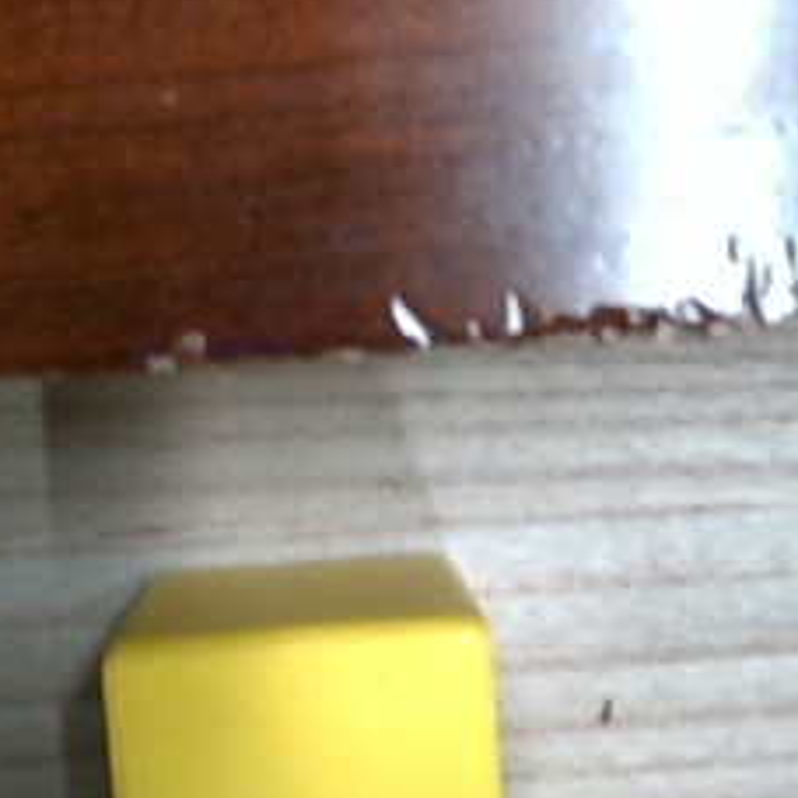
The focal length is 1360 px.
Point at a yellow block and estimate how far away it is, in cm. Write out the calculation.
Pixel: (302, 715)
Edges: (115, 797), (499, 770)
Span in pixels = sqrt((499 - 115)**2 + (797 - 770)**2) = 385 px
Real span ~ 4.9 cm
Depth = focal length * real span / span in pixels = 1360 * 4.9 / 385 = 17.3 cm
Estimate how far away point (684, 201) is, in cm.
13.0
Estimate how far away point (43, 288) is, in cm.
12.6
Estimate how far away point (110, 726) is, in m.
0.171
